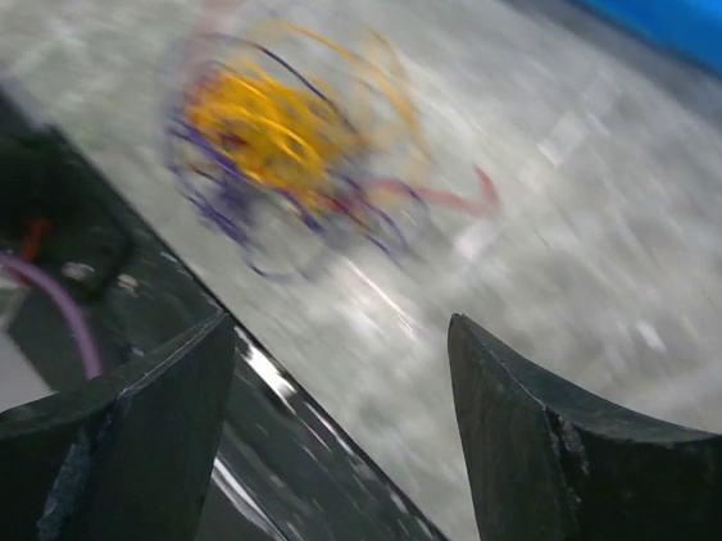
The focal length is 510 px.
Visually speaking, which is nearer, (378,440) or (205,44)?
(378,440)

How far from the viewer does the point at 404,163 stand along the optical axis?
10.13 inches

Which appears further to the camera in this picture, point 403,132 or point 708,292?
point 403,132

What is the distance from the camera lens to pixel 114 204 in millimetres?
316

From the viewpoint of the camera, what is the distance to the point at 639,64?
22.3 centimetres

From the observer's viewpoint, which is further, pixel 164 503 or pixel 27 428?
pixel 164 503

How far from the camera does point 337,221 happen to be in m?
0.268

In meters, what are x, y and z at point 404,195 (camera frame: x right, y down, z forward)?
(0.022, -0.038, 0.257)

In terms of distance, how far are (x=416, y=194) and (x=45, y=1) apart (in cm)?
30.6

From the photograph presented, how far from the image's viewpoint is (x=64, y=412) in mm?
77

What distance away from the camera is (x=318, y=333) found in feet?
0.882

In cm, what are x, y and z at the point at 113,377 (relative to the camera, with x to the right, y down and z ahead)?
(-4.7, 2.0, 9.5)

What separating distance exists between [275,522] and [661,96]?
0.281 m

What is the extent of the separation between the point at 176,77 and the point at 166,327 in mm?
153

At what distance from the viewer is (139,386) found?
0.090 metres

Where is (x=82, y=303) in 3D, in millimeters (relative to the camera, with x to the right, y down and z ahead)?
(-175, 21, 314)

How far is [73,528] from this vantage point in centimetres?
6.7

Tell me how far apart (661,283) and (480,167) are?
0.313 ft

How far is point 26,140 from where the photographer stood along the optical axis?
33.4 centimetres

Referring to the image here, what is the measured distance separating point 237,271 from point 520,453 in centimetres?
22.7

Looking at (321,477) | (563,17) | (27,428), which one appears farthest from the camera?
(321,477)

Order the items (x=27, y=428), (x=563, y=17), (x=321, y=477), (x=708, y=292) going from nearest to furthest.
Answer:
1. (x=27, y=428)
2. (x=708, y=292)
3. (x=563, y=17)
4. (x=321, y=477)

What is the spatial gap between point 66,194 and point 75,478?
30.7 cm
